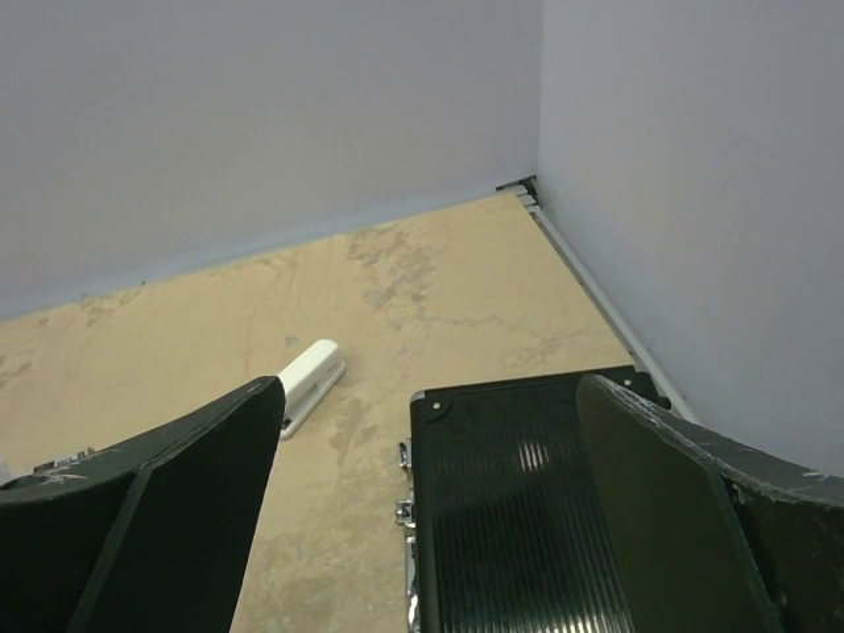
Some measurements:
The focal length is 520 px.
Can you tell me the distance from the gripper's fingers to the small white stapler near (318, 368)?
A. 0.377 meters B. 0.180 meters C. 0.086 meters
A
